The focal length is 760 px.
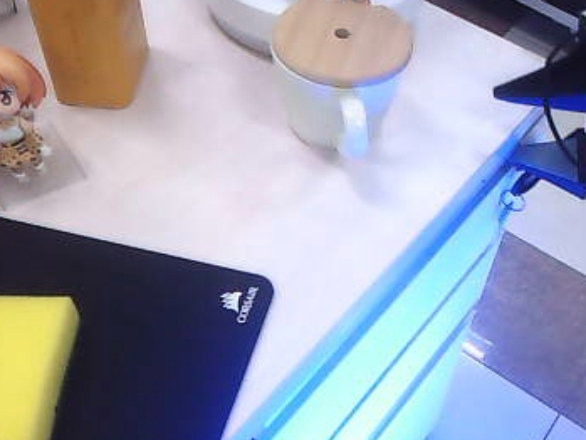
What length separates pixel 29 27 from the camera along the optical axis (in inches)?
27.38

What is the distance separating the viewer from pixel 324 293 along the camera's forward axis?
1.677 feet

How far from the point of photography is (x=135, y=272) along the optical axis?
51.5 centimetres

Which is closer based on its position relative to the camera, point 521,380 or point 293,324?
point 293,324

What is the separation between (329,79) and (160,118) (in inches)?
6.12

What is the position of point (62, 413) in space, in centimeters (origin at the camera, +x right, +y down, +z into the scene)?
(-13.1, 11.1, 44.9)

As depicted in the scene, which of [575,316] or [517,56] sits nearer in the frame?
[517,56]

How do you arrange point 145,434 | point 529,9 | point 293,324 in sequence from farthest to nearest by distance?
point 529,9
point 293,324
point 145,434

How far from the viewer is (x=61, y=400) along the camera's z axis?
454mm

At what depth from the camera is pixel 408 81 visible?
65.5 cm

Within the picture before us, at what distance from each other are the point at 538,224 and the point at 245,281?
1149 mm

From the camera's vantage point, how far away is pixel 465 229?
61.8 cm

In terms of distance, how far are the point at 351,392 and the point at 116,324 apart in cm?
21.4

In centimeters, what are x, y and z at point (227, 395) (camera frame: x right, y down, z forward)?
(-3.9, 10.5, 45.8)

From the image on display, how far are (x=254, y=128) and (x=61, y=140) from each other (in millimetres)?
144

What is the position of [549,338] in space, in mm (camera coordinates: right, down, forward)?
(468, 216, 1349)

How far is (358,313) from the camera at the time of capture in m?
0.510

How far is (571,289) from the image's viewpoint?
1.420m

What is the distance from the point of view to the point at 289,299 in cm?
50.7

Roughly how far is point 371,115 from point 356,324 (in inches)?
6.30

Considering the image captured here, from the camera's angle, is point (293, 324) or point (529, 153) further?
point (529, 153)

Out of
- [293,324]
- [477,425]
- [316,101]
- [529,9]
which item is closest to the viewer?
[293,324]

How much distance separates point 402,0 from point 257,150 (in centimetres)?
18.6
